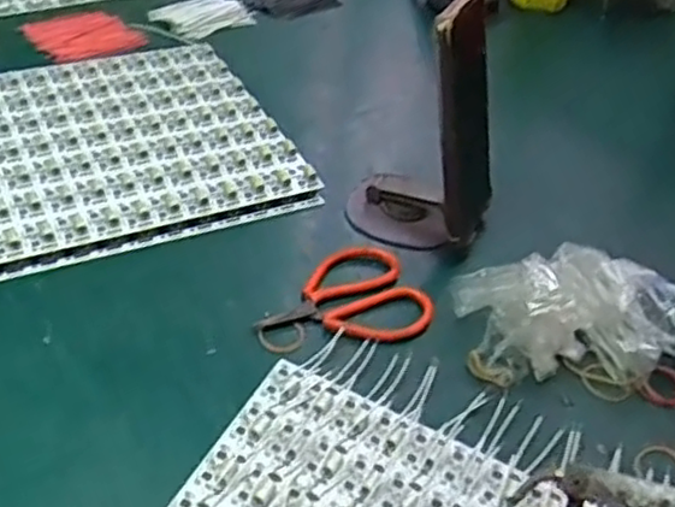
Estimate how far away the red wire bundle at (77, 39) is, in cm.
77.8
